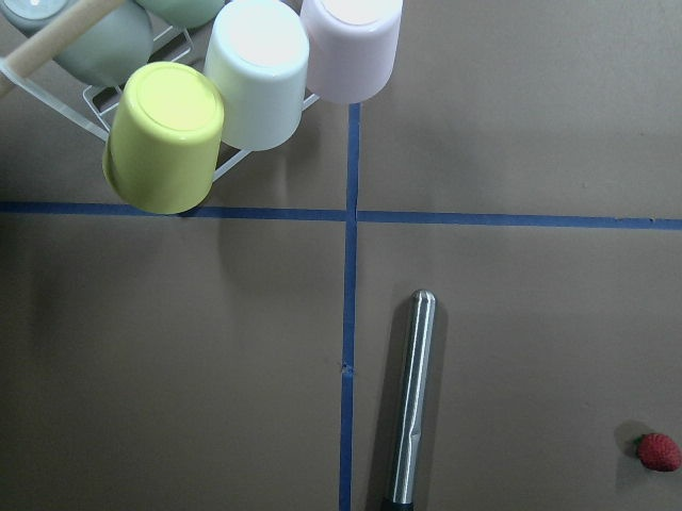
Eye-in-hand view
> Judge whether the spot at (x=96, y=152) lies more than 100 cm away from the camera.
no
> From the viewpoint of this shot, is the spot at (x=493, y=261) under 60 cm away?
yes
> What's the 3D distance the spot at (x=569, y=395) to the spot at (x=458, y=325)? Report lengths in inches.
It's about 4.4 in.
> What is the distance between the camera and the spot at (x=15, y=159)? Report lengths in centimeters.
43.8 cm.
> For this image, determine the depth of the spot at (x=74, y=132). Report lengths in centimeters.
Roughly 44.0 cm from the viewpoint.
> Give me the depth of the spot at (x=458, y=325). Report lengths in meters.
Estimated at 0.430 m.
